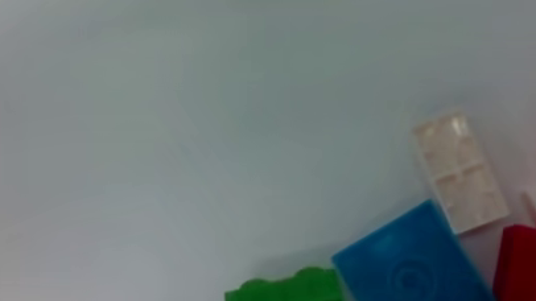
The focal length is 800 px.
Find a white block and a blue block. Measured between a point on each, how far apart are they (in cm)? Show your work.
White block: pixel (471, 201), depth ≈ 22.3 cm
Blue block: pixel (413, 280), depth ≈ 21.5 cm
Offset in the image plane ≈ 2.7 cm
Depth offset = 22.3 − 21.5 = 0.8 cm
Distance = √(offset in the image plane² + depth offset²) = √(2.7² + 0.8²) = 2.8 cm
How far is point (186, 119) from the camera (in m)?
0.243
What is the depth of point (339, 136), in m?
0.237
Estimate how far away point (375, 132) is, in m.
0.236
